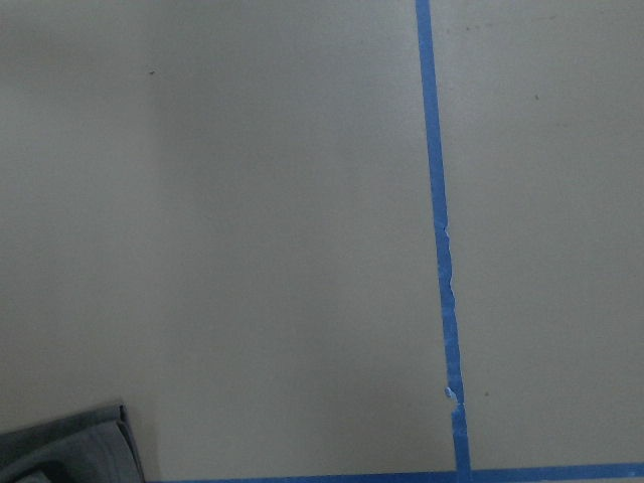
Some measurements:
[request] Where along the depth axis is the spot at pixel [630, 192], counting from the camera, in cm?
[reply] 32.8
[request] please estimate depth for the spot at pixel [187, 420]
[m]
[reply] 0.354
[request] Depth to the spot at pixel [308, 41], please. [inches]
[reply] 14.2
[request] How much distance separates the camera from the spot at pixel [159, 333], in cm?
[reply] 36.0
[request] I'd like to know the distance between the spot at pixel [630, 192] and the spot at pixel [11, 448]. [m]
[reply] 0.507
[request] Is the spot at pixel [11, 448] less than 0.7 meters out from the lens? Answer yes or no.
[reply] Yes
